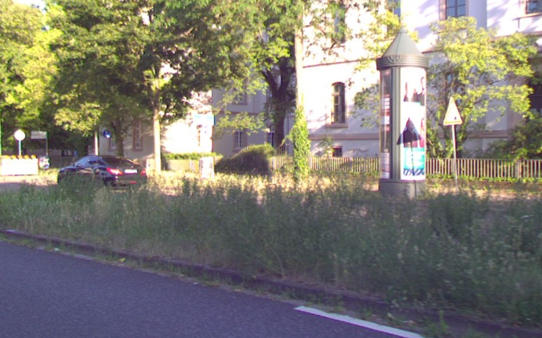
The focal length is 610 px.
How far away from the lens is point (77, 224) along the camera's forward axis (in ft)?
31.6

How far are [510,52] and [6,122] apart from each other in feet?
172

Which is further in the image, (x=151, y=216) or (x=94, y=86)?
(x=94, y=86)

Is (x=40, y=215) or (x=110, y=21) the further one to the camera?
(x=110, y=21)

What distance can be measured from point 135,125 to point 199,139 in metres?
4.94

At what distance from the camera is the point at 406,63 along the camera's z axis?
18485mm

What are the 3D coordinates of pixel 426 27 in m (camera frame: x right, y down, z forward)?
(7.41, -6.57, 28.34)

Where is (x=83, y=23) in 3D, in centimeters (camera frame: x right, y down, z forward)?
(-905, -686, 2933)

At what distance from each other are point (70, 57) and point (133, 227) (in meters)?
20.4

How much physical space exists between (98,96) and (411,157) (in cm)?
2078

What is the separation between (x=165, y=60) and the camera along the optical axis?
103 ft

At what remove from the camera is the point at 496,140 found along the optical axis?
2550 cm

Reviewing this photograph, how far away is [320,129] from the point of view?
33.1 meters

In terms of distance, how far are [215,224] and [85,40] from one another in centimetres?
2241

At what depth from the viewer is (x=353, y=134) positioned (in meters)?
31.4

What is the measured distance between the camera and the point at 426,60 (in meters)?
18.9

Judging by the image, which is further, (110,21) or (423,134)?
(110,21)

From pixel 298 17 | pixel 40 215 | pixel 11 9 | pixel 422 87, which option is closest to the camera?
pixel 40 215

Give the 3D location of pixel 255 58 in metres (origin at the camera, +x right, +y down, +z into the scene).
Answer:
(-1.01, -7.26, 40.56)

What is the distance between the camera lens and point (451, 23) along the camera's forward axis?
76.0 ft

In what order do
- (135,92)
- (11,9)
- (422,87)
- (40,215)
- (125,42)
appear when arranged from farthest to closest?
(11,9)
(135,92)
(125,42)
(422,87)
(40,215)

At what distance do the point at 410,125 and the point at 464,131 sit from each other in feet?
31.1

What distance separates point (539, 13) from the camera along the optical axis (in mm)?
24009
